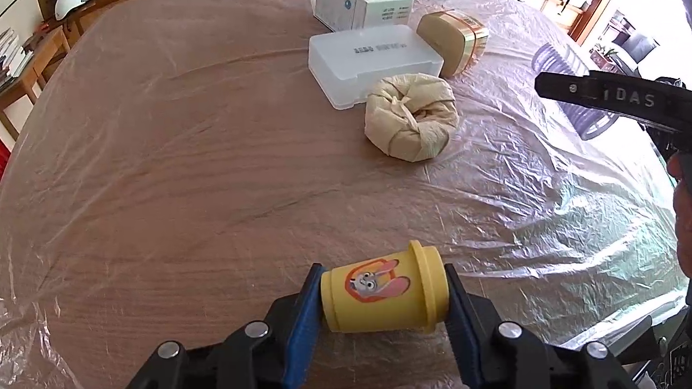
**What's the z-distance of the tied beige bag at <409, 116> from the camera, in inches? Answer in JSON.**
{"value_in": 5.9}

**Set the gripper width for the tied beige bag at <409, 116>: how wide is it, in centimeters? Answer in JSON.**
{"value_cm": 5.2}

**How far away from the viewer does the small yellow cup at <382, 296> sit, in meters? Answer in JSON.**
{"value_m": 0.096}

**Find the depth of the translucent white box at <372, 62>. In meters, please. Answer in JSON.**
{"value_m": 0.169}

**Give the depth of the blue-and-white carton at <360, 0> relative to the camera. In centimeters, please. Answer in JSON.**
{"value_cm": 17.8}

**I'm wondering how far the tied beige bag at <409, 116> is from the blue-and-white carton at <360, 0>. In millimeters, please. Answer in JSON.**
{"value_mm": 105}

